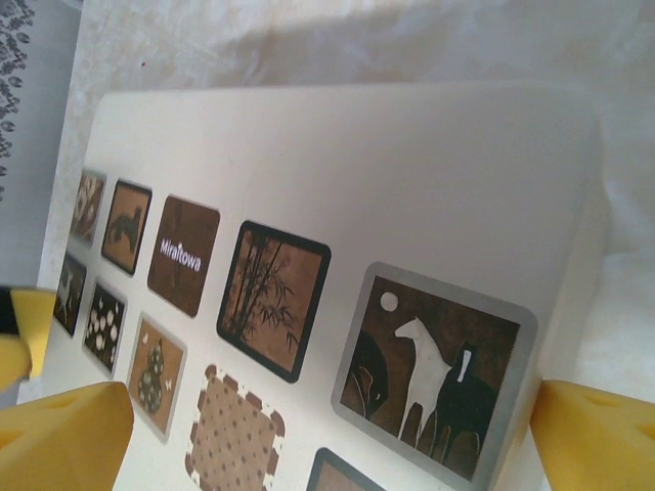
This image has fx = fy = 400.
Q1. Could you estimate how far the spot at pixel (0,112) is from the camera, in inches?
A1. 20.4 in

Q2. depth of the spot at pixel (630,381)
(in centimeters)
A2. 13.2 cm

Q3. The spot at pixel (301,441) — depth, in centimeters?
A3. 10.4 cm

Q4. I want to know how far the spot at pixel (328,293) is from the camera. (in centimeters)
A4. 10.4 cm

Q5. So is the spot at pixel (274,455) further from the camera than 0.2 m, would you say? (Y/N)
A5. N

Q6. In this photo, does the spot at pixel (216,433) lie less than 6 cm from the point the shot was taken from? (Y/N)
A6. N

